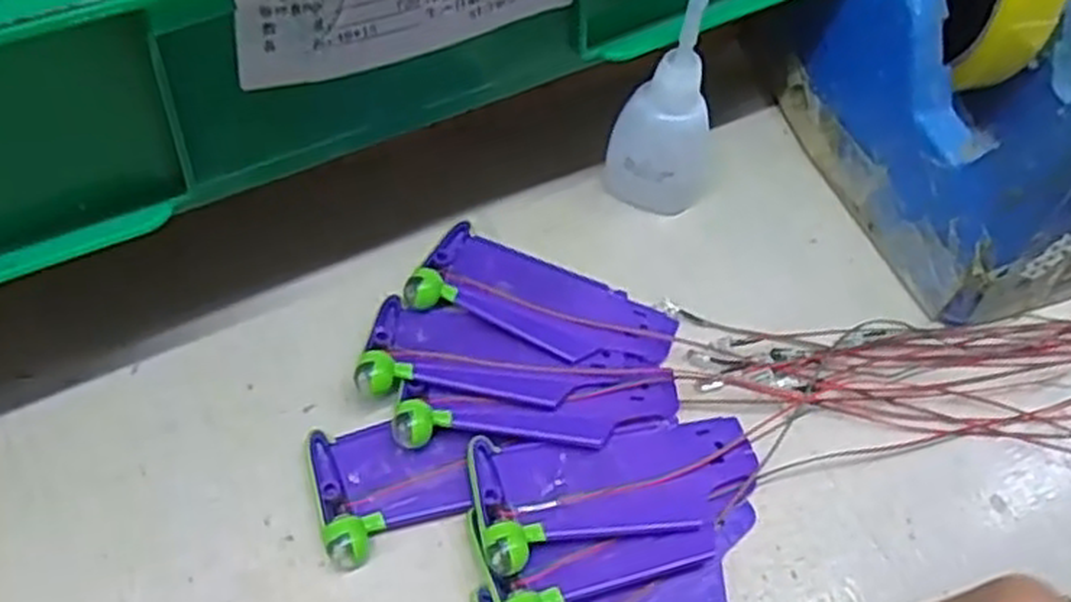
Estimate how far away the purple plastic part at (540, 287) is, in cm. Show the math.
Edge pixels: (429, 254), (664, 359)
Real span ≈ 9.0 cm
Span in pixels = √((664 − 429)² + (359 − 254)²) = 257 px
Focal length ≈ 870 px
Depth = focal length × real span ÷ span in pixels = 870 × 9.0 ÷ 257 = 30.5 cm
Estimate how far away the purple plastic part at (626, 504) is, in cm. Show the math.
Edge pixels: (471, 492), (754, 470)
Real span ≈ 8.7 cm
Span in pixels = √((754 − 471)² + (492 − 470)²) = 284 px
Depth = focal length × real span ÷ span in pixels = 870 × 8.7 ÷ 284 = 26.7 cm
